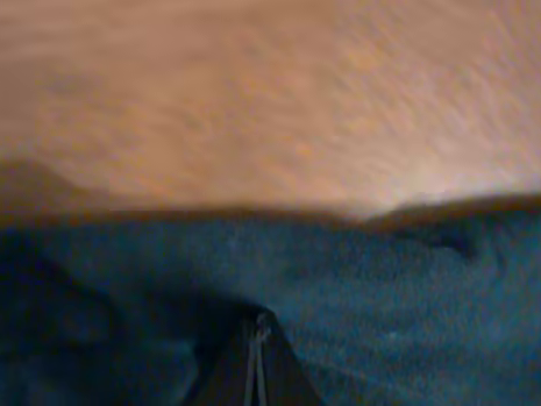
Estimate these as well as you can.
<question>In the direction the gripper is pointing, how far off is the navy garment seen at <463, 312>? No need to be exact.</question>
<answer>1 centimeter</answer>
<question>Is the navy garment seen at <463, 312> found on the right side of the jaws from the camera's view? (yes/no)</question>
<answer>yes</answer>
